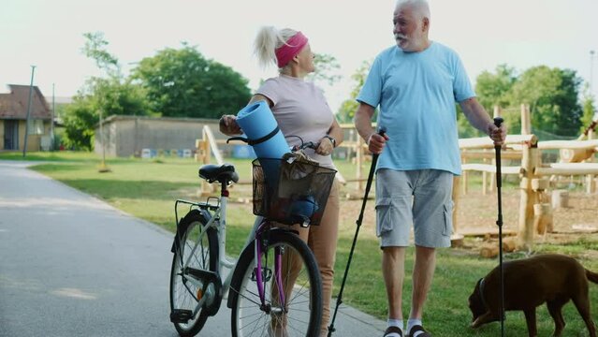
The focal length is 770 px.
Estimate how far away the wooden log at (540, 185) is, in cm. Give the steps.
Edge pixels: (531, 184), (549, 184)
Real size ≈ 21.6 cm
Size in pixels = 549 − 531 = 18 px
Distance from the camera = focal length × real size / size in pixels = 770 × 21.6 / 18 = 924.0 cm
